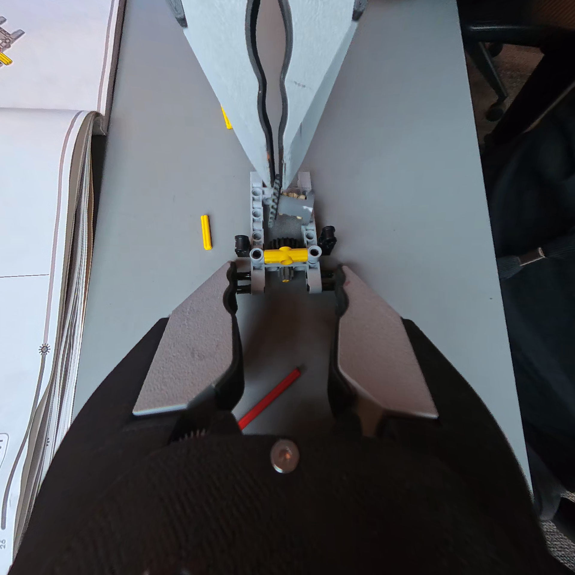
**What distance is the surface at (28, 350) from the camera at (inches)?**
The surface at (28, 350) sits about 5.1 in away.

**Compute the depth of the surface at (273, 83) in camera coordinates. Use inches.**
Looks like 7.5 in.

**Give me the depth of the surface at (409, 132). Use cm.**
Depth: 18.4 cm.

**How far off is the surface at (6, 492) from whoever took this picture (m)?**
0.111 m, roughly.

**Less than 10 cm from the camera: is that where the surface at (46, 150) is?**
no

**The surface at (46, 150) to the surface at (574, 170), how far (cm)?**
Around 33.6 cm.

